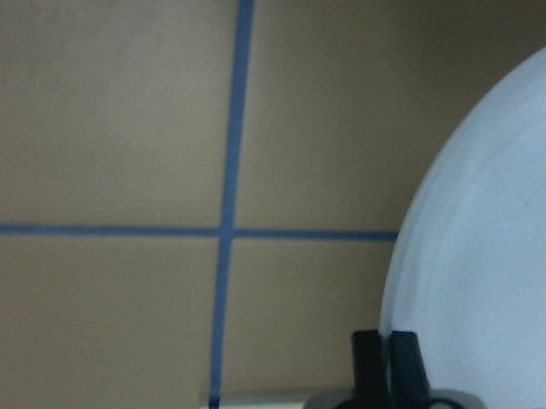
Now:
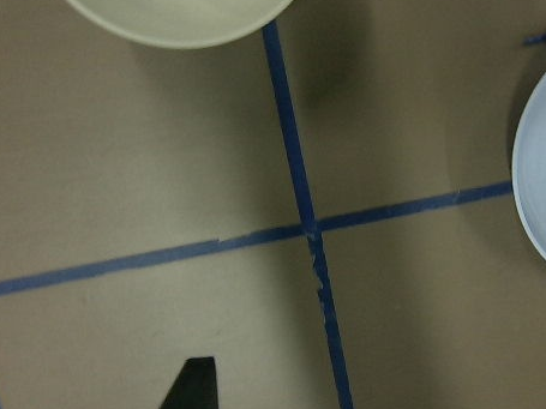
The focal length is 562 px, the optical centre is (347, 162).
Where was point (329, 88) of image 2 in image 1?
out of view
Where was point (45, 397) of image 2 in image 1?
[193, 122]
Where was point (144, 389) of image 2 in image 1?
[293, 134]
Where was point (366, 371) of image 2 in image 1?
hidden
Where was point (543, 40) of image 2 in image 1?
out of view
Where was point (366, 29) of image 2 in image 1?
out of view
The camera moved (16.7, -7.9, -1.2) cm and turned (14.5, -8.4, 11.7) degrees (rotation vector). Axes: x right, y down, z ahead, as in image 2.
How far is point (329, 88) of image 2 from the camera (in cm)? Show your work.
In image 1: out of view, so can't triangulate
Depth ≈ 36.0 cm
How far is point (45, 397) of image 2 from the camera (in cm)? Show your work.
In image 1: (193, 122)
Lens distortion: small
Corrected for the turn = (193, 122) rotated by (-14.5, 8.4, -11.7) degrees = (286, 288)
Shift in x = 286 − 45 = 241 px
Pixels from centre = 286 − 347 = -61 px
Depth = (focal length × move right − pixels from centre × move ahead) / shift = (562 × 16.7 − (-61) × (-1.2)) / 241 = (9385.4 − 73.2) / 241 = 9312.2 / 241 = 38.6 cm
